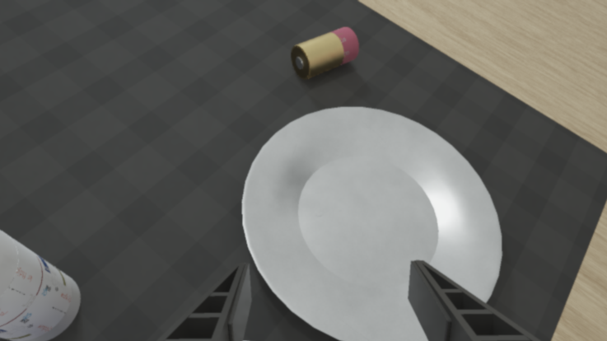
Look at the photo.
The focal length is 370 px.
1. Euclidean distance, fingertips → the bottle? Measure in m. Tell me briefly.
Around 0.150 m, I'd say.
2. Can you see if the plate near (366,221) is left of the fingertips? True or false?
False.
3. Give the straight-line distance between the battery and the tool tip. Measure in m. Tell me briefly.
About 0.265 m.
4. Shift needed to aim at the point at (556,291), excluding any forward motion? Measure in m. Tell me briefly.
Adjust 0.195 m right and 0.086 m down.
